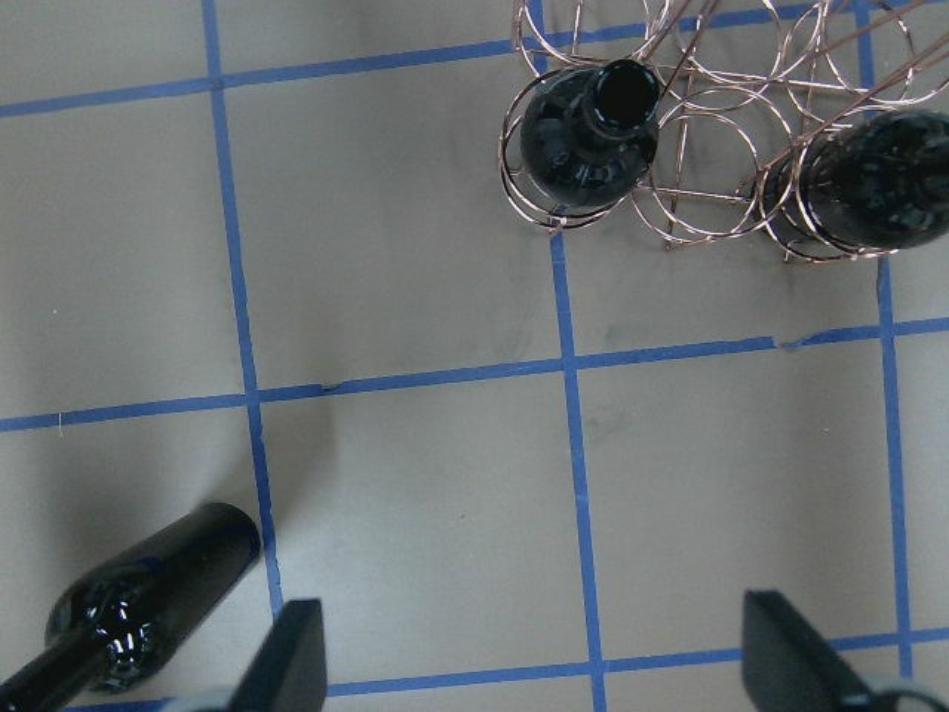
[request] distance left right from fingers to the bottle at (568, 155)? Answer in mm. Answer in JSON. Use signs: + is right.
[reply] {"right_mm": 32}
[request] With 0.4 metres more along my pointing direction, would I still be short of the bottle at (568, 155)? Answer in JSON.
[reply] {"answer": false}
